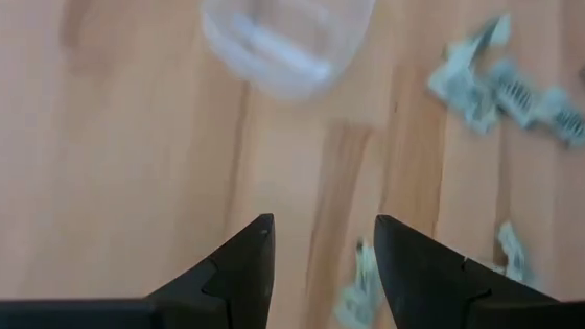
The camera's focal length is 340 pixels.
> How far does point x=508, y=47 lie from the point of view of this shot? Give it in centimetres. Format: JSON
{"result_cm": 25.2}
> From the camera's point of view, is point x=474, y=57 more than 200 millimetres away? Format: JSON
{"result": true}
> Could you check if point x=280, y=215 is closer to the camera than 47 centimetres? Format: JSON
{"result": true}
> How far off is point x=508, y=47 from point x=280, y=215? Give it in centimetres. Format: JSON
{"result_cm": 21.2}
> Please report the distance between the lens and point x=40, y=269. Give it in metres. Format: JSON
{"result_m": 0.192}
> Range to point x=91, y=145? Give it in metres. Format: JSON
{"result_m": 0.204}
